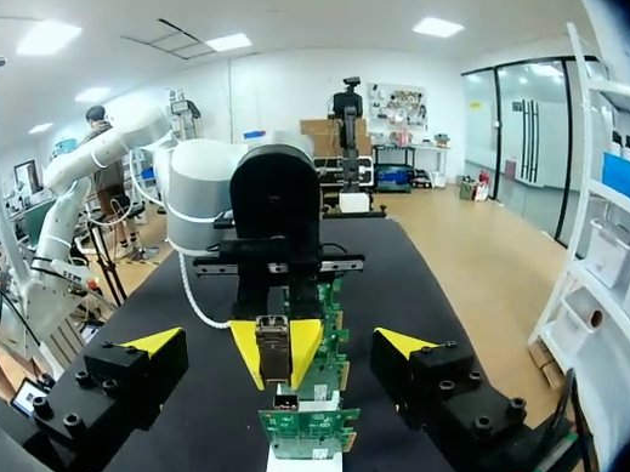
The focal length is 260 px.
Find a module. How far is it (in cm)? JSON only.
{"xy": [273, 339], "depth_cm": 10.8}
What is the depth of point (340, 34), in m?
2.826
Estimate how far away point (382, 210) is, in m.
2.248
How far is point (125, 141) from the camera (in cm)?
54.8
